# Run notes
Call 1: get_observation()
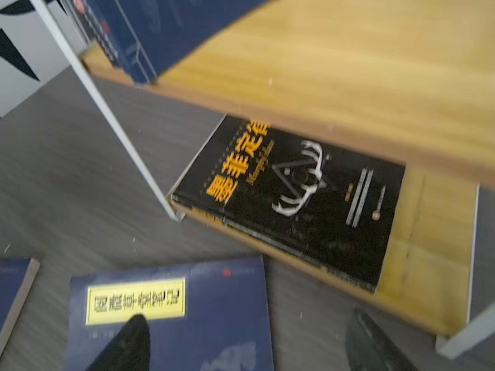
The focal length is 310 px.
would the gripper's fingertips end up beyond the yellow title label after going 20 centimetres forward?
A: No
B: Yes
B
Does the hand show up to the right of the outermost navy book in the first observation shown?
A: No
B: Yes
B
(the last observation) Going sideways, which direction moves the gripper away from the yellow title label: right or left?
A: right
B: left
A
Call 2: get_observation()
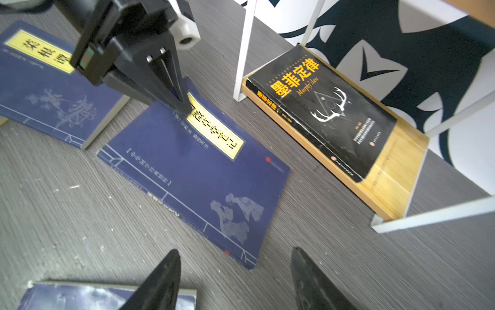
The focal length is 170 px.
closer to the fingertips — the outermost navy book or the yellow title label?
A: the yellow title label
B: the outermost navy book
B
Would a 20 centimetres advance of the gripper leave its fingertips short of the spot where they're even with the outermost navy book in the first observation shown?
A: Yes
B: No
B
